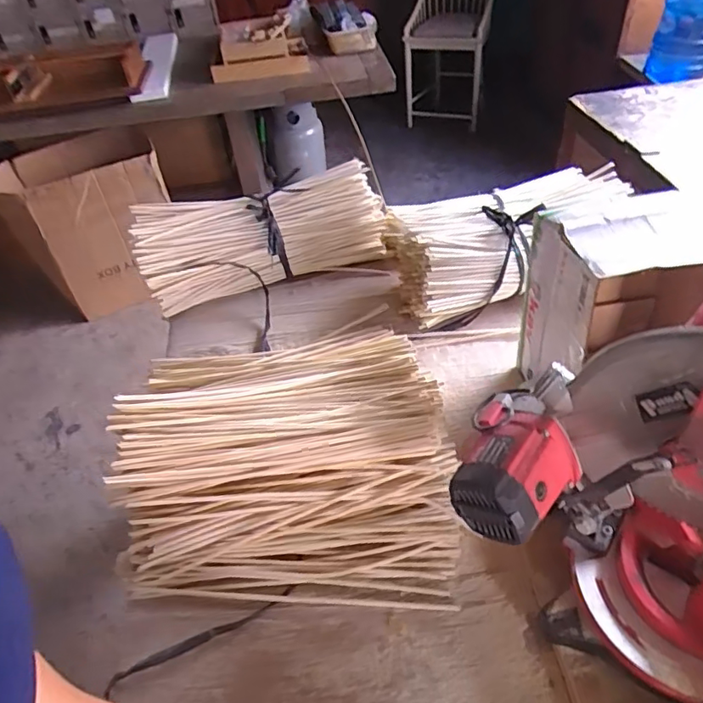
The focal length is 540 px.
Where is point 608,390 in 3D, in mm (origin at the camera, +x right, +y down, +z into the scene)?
(251, 38, 527)

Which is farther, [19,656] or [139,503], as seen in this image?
[139,503]

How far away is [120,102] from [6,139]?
0.490 metres

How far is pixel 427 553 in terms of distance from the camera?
76.7 centimetres

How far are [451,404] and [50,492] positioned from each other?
4.740 feet

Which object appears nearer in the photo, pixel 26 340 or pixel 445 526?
pixel 445 526

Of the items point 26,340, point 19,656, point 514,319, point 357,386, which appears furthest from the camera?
point 26,340

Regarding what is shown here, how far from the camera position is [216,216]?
1151mm

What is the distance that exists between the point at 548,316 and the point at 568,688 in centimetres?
52.6

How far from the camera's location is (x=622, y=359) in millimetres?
498

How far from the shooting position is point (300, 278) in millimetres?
1224

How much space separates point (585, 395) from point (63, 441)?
179.8cm

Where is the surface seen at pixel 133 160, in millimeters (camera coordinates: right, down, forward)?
(-813, -715, 2014)

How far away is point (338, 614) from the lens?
733 millimetres

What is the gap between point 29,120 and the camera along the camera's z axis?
80.85 inches

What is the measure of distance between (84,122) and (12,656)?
87.41 inches

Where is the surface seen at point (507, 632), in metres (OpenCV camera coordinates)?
(0.203, 0.365, 0.702)

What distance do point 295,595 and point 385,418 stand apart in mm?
278

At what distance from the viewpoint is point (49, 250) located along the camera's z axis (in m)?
2.037

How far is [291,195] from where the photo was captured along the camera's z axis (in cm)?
115.6

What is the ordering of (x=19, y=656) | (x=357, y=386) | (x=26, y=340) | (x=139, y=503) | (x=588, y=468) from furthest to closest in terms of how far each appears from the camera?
(x=26, y=340), (x=357, y=386), (x=139, y=503), (x=588, y=468), (x=19, y=656)

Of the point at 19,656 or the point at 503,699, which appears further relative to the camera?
the point at 503,699

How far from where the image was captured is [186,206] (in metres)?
1.167
